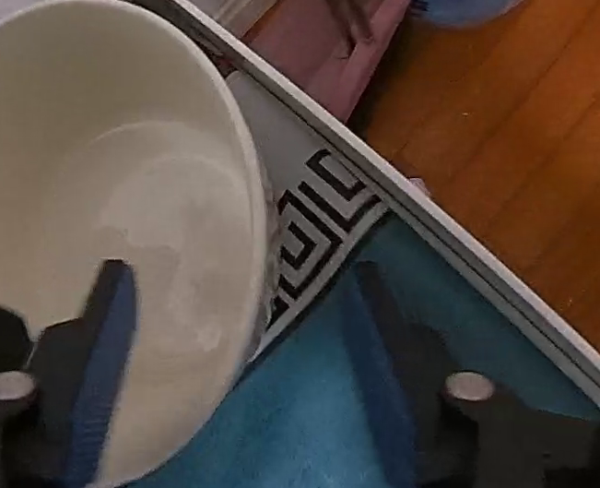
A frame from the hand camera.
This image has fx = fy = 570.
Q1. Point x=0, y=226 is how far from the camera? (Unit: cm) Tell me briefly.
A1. From where the picture was taken, point x=0, y=226 is about 13.9 centimeters away.

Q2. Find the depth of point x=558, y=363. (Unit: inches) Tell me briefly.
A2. The distance from the camera to point x=558, y=363 is 4.5 inches.

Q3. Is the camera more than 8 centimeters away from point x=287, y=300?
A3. Yes

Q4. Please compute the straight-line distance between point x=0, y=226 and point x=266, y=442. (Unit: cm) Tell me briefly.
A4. The distance from point x=0, y=226 to point x=266, y=442 is 9.0 centimeters.

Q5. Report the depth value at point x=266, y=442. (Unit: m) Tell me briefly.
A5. Looking through the camera, point x=266, y=442 is about 0.137 meters away.

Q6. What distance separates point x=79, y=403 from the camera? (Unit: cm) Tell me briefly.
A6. Point x=79, y=403 lies at roughly 7.5 centimeters from the camera.

